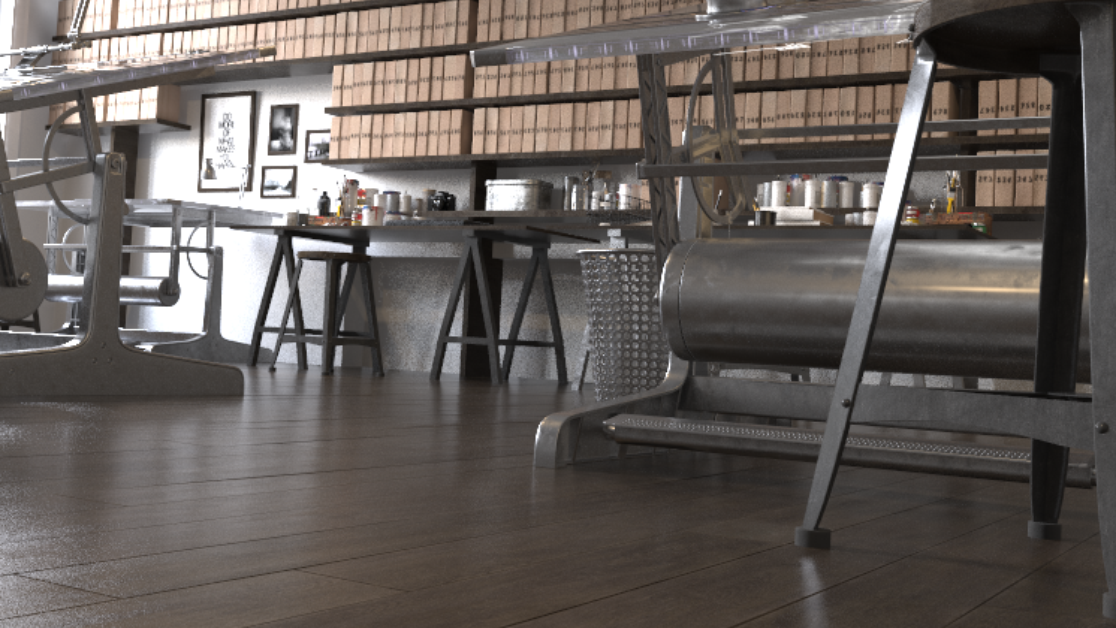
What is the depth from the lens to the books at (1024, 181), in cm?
511.2
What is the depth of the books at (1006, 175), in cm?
515.0
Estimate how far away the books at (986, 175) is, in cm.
519.2
